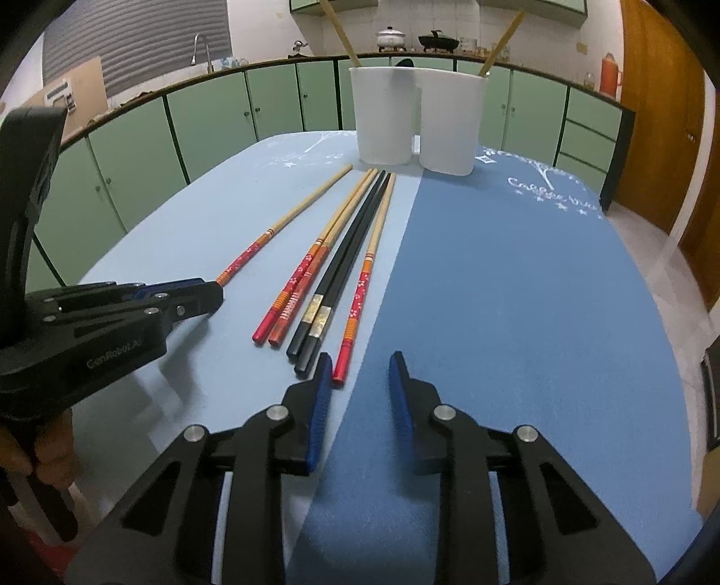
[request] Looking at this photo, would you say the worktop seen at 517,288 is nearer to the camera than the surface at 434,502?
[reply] No.
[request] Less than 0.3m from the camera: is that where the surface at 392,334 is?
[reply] Yes.
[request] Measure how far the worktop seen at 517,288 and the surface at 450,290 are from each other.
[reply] 4.8cm.
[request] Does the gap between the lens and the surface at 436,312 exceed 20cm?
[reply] No.
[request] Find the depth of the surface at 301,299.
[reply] 15.7cm.
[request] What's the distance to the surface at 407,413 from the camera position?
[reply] 7.8cm.
